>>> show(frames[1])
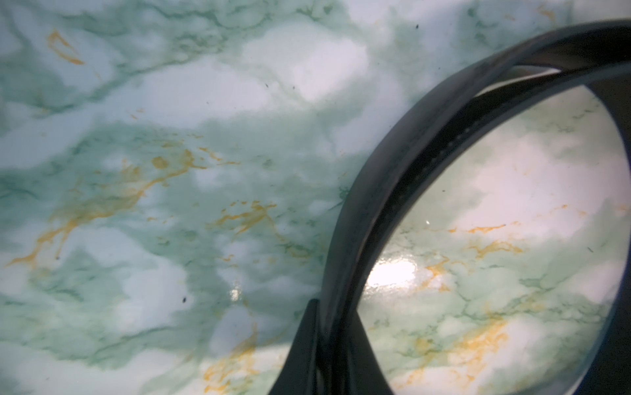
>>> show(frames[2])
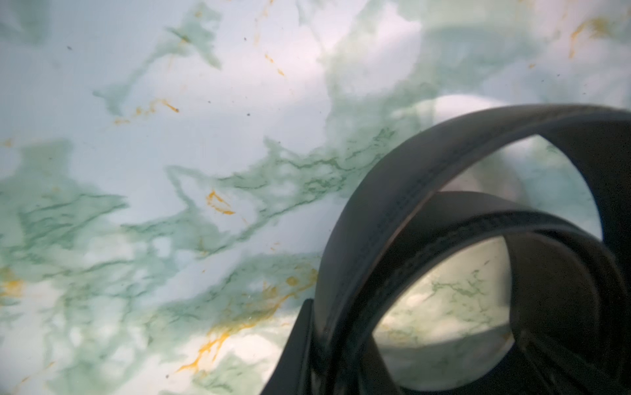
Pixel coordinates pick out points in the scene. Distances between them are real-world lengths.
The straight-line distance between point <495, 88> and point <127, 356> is 20 cm.
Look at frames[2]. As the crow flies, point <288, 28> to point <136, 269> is 11 cm.
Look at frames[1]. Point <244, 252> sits 9 cm from the camera.
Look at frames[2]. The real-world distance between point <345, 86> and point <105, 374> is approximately 15 cm.
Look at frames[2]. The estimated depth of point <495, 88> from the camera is 10 cm.
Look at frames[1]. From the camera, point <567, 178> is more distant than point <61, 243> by 3 cm.
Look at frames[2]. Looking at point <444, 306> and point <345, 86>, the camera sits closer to point <345, 86>.
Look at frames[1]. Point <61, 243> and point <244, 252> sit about 7 cm from each other.
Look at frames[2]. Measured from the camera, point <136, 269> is 9 cm away.
